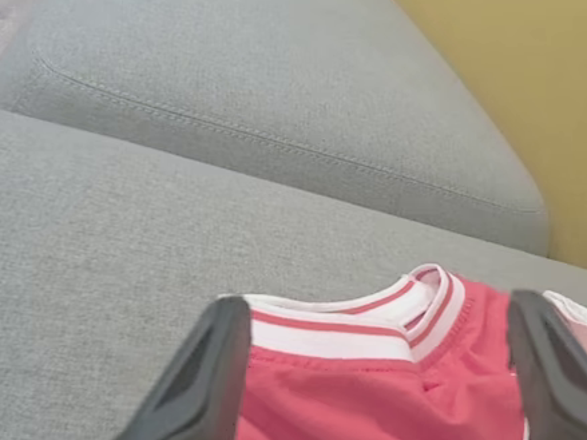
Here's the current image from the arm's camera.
Question: From the camera, how far is the spot at pixel (x=249, y=205), in inches? No need to be exact.
Answer: It's roughly 15in from the lens.

Question: Estimate the distance that separates the spot at pixel (x=308, y=417) and the spot at pixel (x=249, y=205). Measure in inches. No need to be exact.
Answer: Just about 8in.

Question: How far does the spot at pixel (x=286, y=432) sit from the spot at pixel (x=388, y=7), in inches? No need to be exact.
Answer: Estimated: 40in.

Question: Which is nearer to us in this shot, the spot at pixel (x=286, y=432) or the spot at pixel (x=388, y=7)?
Answer: Should be the spot at pixel (x=286, y=432).

Question: How far does the camera sit from the spot at pixel (x=308, y=417), in inches? No need to be exact.
Answer: Somewhere near 8in.

Question: Tell me the distance from the viewpoint to the spot at pixel (x=488, y=6). Measure in inches. No need to be exact.
Answer: I'd estimate 41in.

